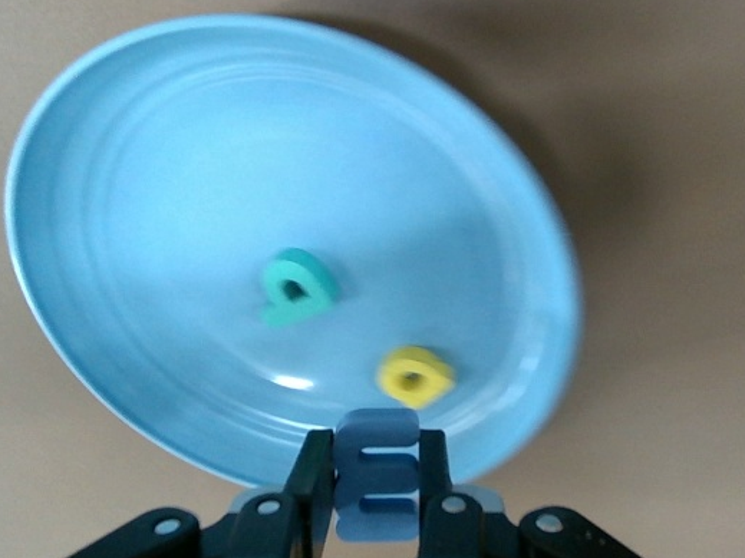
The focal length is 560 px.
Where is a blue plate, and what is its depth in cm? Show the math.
Position in the image: (161, 187)
Opposite edges: (10, 256), (569, 244)
Apparent size = √((569 − 10)² + (256 − 244)²) = 559 px
Physical size ≈ 18.7 cm
Depth = focal length × physical size ÷ apparent size = 560 × 18.7 ÷ 559 = 18.7 cm
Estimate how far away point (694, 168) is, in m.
0.169
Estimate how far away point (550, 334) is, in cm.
18.5
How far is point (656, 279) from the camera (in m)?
0.190
